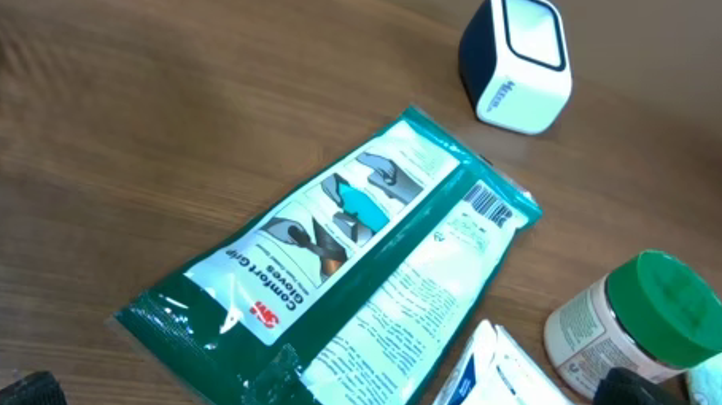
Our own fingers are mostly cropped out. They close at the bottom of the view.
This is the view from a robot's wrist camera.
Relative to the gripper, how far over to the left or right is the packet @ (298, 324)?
left: 0.7 inches
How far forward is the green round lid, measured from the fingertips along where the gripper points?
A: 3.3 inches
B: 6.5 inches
B: 6.5 inches
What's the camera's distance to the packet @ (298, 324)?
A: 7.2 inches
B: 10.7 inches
B: 10.7 inches
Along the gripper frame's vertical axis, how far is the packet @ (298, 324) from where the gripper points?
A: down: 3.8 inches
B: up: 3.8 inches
A: down: 3.8 inches
